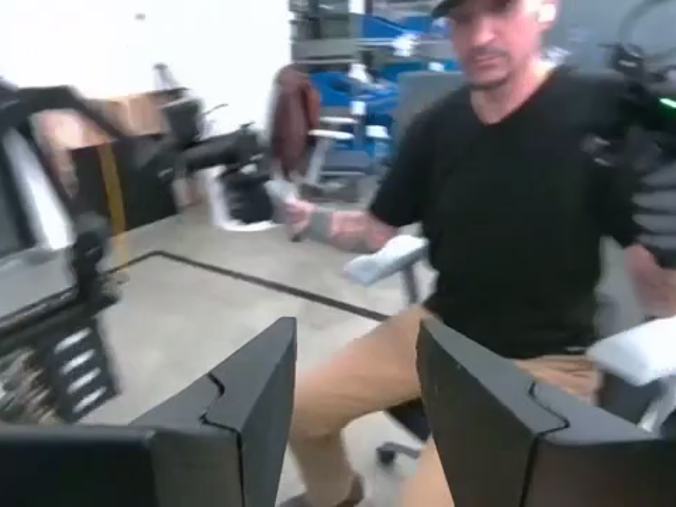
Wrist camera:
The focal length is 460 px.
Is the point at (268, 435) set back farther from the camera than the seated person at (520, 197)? nope
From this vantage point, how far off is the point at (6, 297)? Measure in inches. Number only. 103.9
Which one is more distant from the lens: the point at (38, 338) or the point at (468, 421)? point at (38, 338)
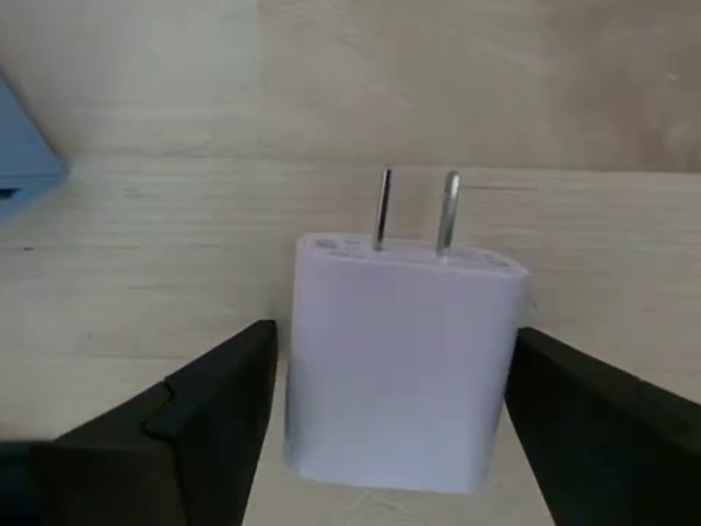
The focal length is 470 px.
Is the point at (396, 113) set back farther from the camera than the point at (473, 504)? nope
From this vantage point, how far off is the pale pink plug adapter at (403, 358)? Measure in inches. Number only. 3.3
